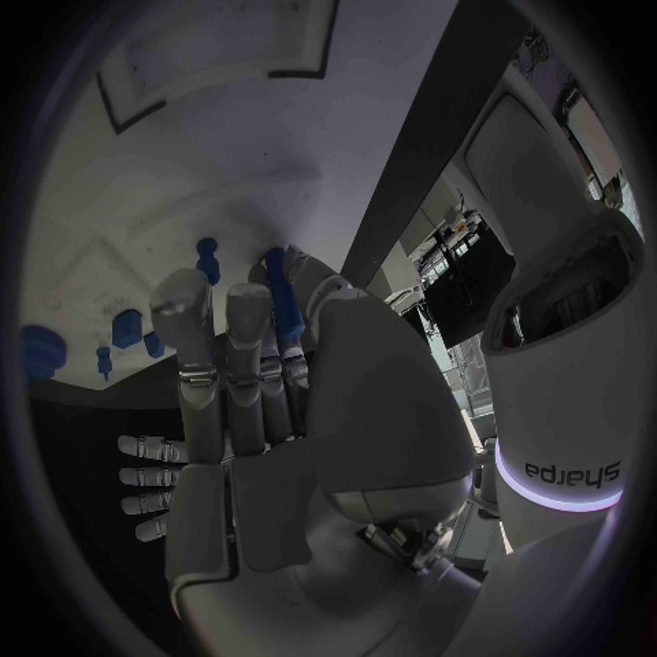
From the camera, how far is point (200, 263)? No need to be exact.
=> 8 cm
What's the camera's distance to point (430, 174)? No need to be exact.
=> 13 cm
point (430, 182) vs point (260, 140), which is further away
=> point (430, 182)
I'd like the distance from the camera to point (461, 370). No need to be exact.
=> 254 cm
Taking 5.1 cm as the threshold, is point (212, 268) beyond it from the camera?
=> yes
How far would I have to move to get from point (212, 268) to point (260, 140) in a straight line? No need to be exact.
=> 6 cm
